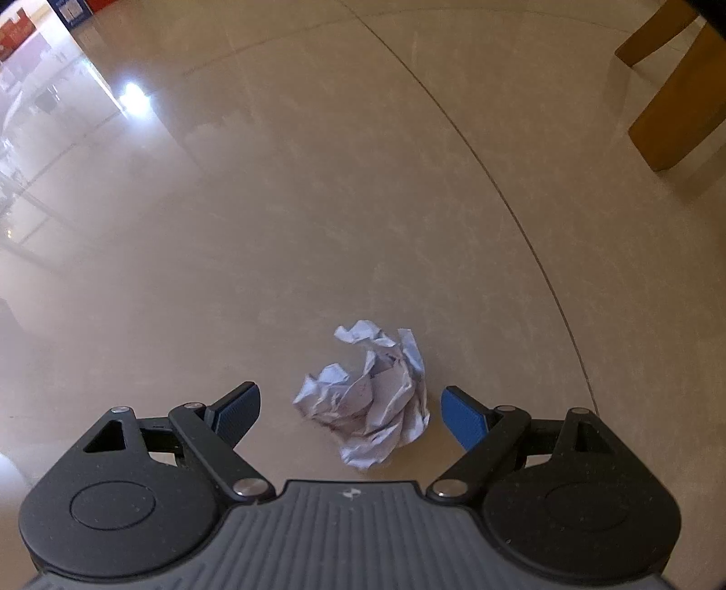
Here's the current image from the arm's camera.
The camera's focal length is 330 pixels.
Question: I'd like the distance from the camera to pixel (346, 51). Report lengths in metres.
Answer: 0.250

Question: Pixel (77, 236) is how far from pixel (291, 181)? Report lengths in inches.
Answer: 7.9

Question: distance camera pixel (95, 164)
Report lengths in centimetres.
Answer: 24.3

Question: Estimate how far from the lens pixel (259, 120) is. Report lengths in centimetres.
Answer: 24.3

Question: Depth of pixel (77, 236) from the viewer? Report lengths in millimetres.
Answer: 228

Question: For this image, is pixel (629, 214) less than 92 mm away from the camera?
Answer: no

